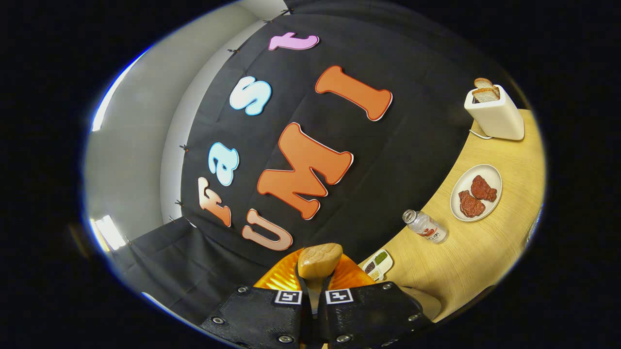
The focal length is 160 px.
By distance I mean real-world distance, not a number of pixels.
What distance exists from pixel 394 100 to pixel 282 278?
63.1cm

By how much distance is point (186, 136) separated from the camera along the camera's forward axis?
0.75m

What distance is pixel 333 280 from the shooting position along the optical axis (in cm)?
8.2

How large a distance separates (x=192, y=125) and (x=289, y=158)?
73.3 centimetres

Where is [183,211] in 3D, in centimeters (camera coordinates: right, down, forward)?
(-104.6, 31.1, 91.1)

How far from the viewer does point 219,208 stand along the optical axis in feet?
2.57

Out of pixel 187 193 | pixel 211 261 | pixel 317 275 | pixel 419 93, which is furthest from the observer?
pixel 187 193

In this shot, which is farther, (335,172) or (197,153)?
(197,153)

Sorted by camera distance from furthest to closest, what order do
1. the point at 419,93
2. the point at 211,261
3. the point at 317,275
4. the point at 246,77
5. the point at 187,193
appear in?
the point at 187,193 > the point at 211,261 > the point at 246,77 > the point at 419,93 > the point at 317,275

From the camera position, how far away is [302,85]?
50.3 cm

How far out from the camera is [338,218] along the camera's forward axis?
619mm

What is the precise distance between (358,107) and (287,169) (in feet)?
1.24

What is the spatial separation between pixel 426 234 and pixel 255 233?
79.5cm

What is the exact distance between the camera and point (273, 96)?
1.765 feet

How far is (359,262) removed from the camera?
689mm

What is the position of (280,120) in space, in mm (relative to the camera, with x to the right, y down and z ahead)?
(-126, -250, 560)

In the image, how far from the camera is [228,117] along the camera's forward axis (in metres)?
0.61

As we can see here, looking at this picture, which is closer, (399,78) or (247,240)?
(399,78)

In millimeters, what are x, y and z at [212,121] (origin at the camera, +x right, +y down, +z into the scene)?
(-531, -335, 649)

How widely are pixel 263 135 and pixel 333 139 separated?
0.28 meters

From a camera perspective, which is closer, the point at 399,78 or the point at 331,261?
the point at 331,261

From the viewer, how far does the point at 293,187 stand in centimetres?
61.3

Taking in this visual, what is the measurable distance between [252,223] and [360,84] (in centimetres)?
87.6
